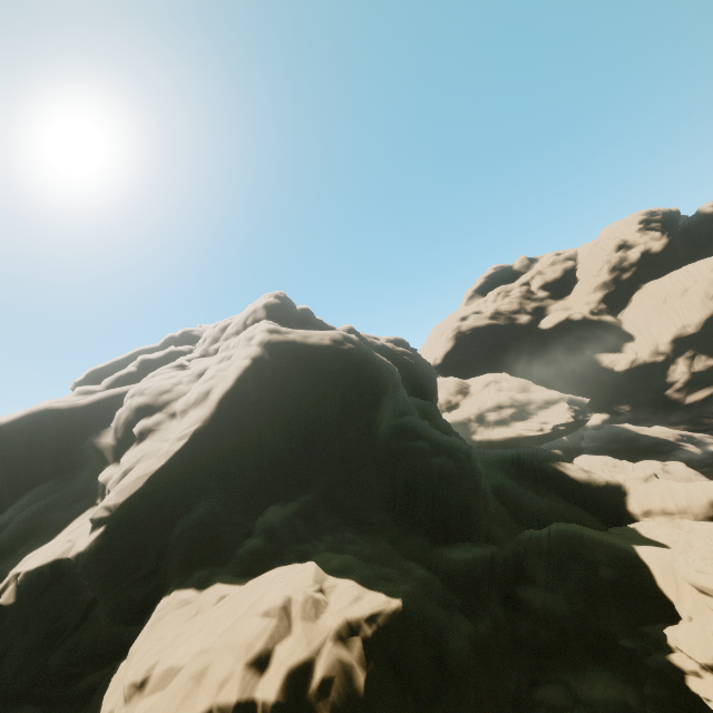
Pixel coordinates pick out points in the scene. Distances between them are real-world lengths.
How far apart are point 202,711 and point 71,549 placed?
39.2 ft

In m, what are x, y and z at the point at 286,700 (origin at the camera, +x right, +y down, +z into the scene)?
(-1.70, 8.38, 8.70)

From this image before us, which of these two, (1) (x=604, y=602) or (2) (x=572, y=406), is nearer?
(1) (x=604, y=602)

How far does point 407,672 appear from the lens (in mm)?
10414

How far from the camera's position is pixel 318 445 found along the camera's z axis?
2272cm

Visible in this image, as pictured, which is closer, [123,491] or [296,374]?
[123,491]

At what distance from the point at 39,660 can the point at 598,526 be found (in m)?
33.4

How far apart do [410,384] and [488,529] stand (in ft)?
92.4

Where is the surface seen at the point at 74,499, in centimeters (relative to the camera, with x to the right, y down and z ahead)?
(-1714, 869, 2164)

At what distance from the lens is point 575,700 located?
1222 centimetres

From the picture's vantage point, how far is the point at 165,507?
56.8ft

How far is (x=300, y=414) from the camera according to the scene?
22.9 metres

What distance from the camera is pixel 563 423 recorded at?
63.4 meters

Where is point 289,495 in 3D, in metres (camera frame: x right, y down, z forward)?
(-3.94, 8.10, 20.83)

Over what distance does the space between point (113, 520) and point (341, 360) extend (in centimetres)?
1670

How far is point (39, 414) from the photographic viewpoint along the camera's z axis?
27.2 m

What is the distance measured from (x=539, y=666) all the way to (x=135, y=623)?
15.8m

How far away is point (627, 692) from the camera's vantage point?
37.6 ft

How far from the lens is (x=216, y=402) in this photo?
22000mm

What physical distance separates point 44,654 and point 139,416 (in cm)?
1388

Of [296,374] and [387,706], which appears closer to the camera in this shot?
[387,706]

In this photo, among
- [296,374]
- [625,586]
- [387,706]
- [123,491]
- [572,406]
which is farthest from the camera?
[572,406]

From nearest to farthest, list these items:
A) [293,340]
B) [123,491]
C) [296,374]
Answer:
[123,491]
[296,374]
[293,340]
